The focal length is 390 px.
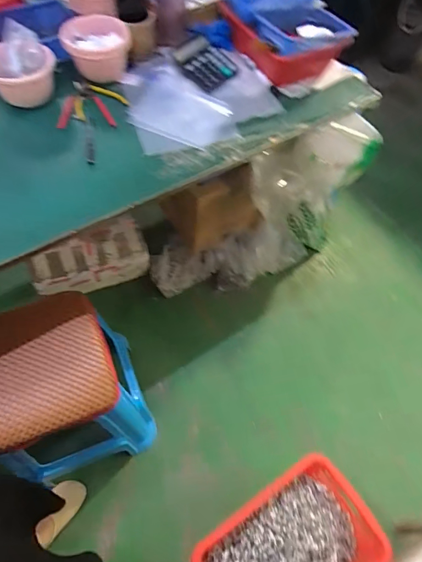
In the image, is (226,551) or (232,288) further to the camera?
(232,288)

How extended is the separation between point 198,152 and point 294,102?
0.982ft

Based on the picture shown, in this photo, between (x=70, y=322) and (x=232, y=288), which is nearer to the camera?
(x=70, y=322)

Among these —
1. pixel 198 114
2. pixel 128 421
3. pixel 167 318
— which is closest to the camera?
pixel 198 114

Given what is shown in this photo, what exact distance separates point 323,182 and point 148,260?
65.9cm

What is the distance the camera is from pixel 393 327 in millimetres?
1330

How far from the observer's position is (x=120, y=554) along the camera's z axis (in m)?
1.089

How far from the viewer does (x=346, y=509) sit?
109.5cm

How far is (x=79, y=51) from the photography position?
2.649ft

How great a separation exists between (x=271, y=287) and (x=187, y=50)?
847 mm

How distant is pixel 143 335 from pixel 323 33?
1068 millimetres

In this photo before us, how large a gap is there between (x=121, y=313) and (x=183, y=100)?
81.2cm

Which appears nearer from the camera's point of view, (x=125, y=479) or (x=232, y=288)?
(x=125, y=479)

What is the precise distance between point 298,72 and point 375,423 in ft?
3.436

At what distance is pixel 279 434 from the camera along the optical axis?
1.325 m

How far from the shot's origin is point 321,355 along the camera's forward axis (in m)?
1.344

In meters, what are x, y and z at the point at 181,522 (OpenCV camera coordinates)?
(-0.087, 0.699, 1.123)

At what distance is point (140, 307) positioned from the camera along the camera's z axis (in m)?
1.433

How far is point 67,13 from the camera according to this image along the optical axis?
2.856ft

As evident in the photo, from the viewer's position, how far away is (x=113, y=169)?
2.733 feet

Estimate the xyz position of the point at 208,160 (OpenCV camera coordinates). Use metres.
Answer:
(-0.005, -0.253, 0.816)

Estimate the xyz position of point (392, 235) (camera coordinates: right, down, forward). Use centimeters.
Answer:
(74.0, -18.5, 158.7)

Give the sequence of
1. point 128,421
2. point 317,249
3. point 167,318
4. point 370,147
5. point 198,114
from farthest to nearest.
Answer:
point 317,249, point 167,318, point 370,147, point 128,421, point 198,114
